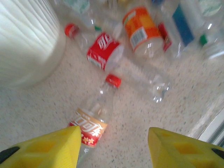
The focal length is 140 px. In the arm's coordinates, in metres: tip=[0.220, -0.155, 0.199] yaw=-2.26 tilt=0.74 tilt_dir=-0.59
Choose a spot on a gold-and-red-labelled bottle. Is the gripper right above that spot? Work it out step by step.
Gold-and-red-labelled bottle: at (91, 122)
Where the gripper would land: (123, 125)
Offset right in the picture ≈ -0.049 m
Offset up in the picture ≈ 0.006 m
Picture right, in the arm's axes = (cos(yaw), sin(yaw)) = (cos(-2.26), sin(-2.26)) = (-0.636, -0.772)
Picture up, in the arm's axes = (-sin(yaw), cos(yaw)) = (0.772, -0.636)
Move = offset right · picture right + offset up · picture up = -0.049 · (-0.636, -0.772) + 0.006 · (0.772, -0.636) = (0.036, 0.034) m
New position = tip + move = (0.220, -0.155) + (0.036, 0.034) = (0.256, -0.121) m
Distance to move = √(0.036² + 0.034²) = 0.050 m
Lined up (within 0.02 m)? 0.050 ≥ 0.02, so no
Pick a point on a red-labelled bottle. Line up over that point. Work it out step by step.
Red-labelled bottle: at (104, 51)
Where the gripper would land: (123, 125)
Offset right in the picture ≈ -0.030 m
Offset up in the picture ≈ 0.129 m
Picture right, in the arm's axes = (cos(yaw), sin(yaw)) = (cos(-2.26), sin(-2.26)) = (-0.636, -0.772)
Picture up, in the arm's axes = (-sin(yaw), cos(yaw)) = (0.772, -0.636)
Move = offset right · picture right + offset up · picture up = -0.030 · (-0.636, -0.772) + 0.129 · (0.772, -0.636) = (0.119, -0.059) m
New position = tip + move = (0.220, -0.155) + (0.119, -0.059) = (0.339, -0.214) m
Distance to move = √(0.119² + (-0.059)²) = 0.133 m
Already lined up (within 0.02 m)? 0.133 ≥ 0.02, so no
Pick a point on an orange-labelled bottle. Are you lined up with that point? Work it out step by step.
Orange-labelled bottle: at (141, 30)
Where the gripper would land: (123, 125)
Offset right in the picture ≈ 0.039 m
Offset up in the picture ≈ 0.167 m
Picture right, in the arm's axes = (cos(yaw), sin(yaw)) = (cos(-2.26), sin(-2.26)) = (-0.636, -0.772)
Picture up, in the arm's axes = (-sin(yaw), cos(yaw)) = (0.772, -0.636)
Move = offset right · picture right + offset up · picture up = 0.039 · (-0.636, -0.772) + 0.167 · (0.772, -0.636) = (0.104, -0.136) m
New position = tip + move = (0.220, -0.155) + (0.104, -0.136) = (0.324, -0.291) m
Distance to move = √(0.104² + (-0.136)²) = 0.171 m
Lined up (within 0.02 m)? 0.171 ≥ 0.02, so no
